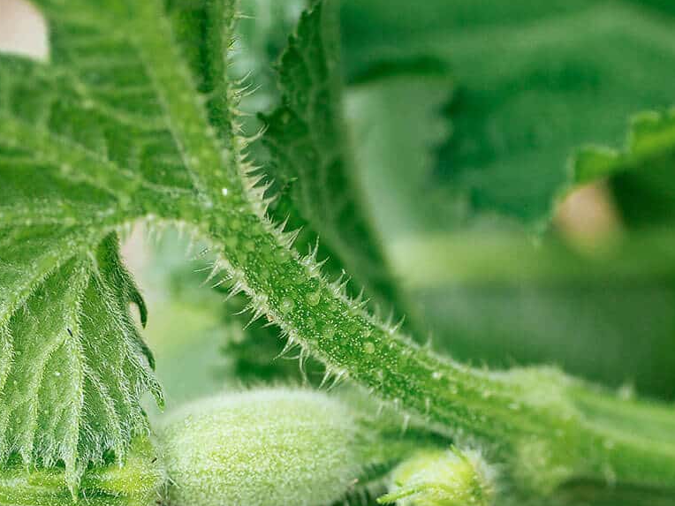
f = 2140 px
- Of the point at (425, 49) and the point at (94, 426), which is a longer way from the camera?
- the point at (425, 49)
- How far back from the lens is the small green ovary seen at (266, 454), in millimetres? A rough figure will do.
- approx. 200 mm
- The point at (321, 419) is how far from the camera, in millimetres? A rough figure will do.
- approx. 206 mm
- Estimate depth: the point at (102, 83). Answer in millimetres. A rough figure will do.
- approx. 190 mm
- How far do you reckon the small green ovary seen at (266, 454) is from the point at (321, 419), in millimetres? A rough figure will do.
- approx. 9 mm
